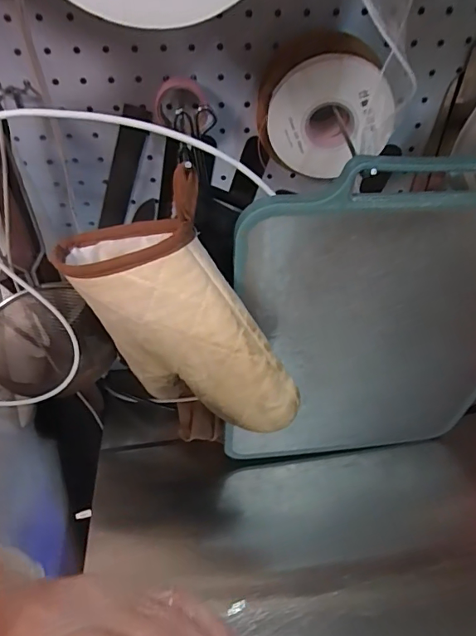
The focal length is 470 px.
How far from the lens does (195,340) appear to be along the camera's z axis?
1.136 feet

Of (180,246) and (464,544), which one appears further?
(464,544)

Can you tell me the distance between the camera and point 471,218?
347 mm

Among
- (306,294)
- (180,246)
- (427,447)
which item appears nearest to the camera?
(180,246)

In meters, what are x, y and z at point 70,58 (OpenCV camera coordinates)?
(-0.147, -0.227, 0.410)

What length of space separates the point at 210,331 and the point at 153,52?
0.845 ft

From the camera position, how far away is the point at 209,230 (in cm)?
34.6

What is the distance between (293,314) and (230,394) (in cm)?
8.5

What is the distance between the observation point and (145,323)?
34.5 centimetres

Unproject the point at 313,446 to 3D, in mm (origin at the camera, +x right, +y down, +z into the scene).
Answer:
(93, 157, 572)

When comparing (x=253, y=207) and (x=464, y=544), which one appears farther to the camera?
(x=464, y=544)

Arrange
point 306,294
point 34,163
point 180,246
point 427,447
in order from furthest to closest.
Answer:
point 427,447 > point 34,163 > point 306,294 > point 180,246

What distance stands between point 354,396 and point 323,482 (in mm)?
183

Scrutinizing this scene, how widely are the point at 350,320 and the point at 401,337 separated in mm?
64

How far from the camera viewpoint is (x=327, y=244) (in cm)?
34.3

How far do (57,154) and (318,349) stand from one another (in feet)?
1.06

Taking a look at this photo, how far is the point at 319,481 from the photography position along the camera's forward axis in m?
0.62

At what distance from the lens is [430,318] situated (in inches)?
16.61

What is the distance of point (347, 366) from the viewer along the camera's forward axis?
0.46 meters

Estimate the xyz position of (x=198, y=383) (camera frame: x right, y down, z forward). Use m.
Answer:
(-0.032, 0.053, 0.377)

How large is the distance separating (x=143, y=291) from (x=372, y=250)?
0.17 m

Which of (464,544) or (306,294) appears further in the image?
(464,544)

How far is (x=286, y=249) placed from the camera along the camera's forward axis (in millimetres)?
342
